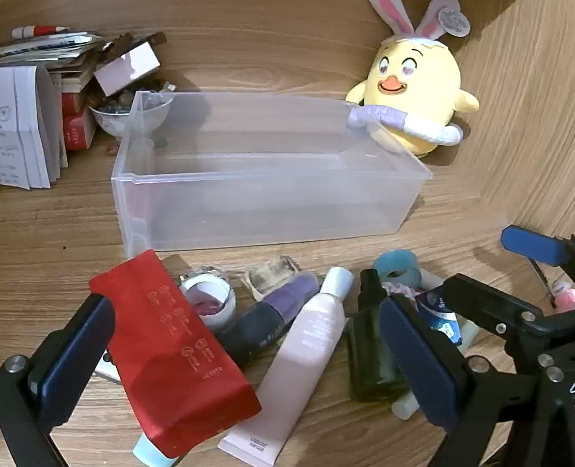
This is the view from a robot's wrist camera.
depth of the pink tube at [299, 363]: 0.18 meters
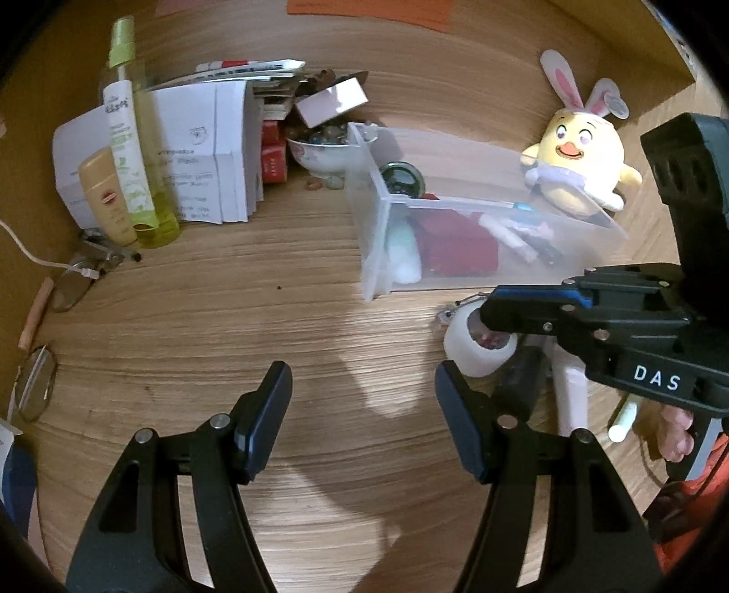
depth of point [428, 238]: 0.16 meters
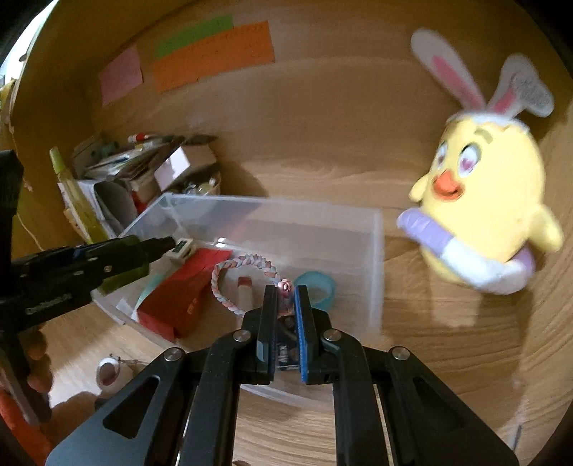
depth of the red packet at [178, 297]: 0.20 meters
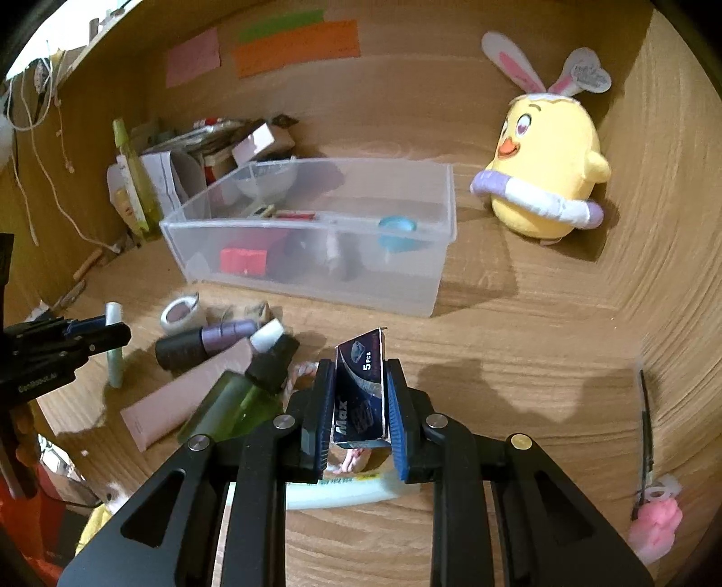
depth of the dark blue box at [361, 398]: 0.10 meters
